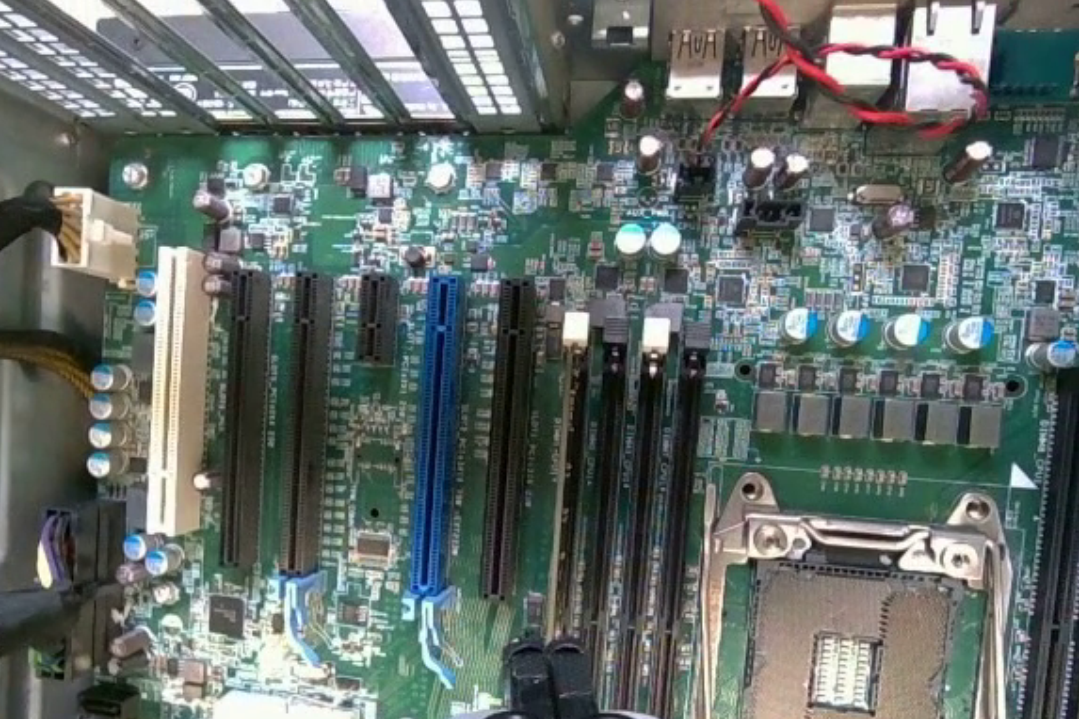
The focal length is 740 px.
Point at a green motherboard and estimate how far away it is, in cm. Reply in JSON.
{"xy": [769, 494], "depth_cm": 19.9}
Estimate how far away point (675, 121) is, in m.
0.199
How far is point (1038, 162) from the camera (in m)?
0.184
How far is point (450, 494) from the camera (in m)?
0.217
